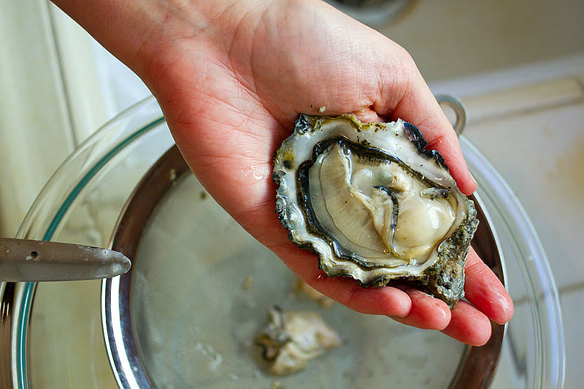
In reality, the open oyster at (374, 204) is 9.0 cm wide.
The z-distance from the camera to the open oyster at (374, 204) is 30.8 cm.
